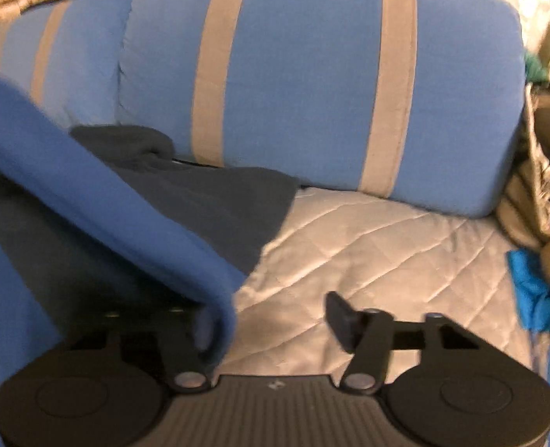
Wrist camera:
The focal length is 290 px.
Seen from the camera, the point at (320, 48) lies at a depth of 28.1 cm.
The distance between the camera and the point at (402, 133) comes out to 29.6 cm.
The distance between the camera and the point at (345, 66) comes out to 28.2 cm.
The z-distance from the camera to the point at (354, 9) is 25.6 cm.
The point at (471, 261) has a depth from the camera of 27.2 cm.
